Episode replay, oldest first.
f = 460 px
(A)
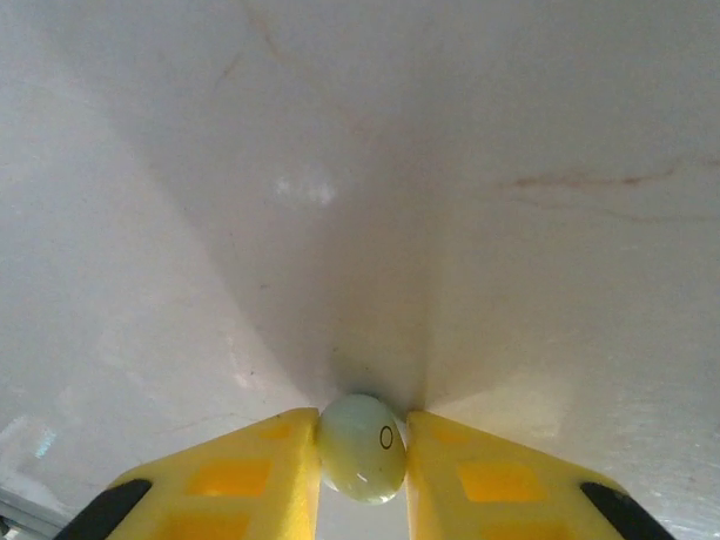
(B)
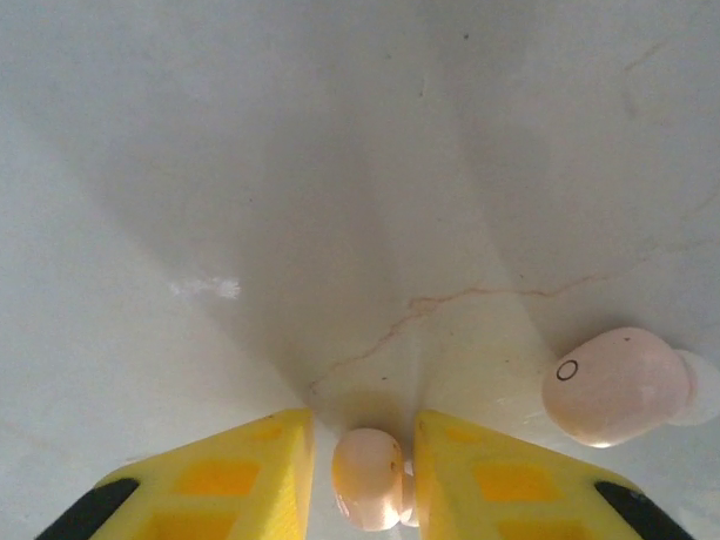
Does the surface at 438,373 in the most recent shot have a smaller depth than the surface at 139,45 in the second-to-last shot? No
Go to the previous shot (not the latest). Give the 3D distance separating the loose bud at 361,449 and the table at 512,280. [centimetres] 3.9
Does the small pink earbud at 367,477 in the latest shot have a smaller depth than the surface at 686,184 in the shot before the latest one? No
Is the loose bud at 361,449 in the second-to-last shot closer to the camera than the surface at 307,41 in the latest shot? No
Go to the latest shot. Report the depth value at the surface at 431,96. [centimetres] 6.2
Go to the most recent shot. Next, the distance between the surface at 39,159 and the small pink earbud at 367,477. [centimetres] 7.9
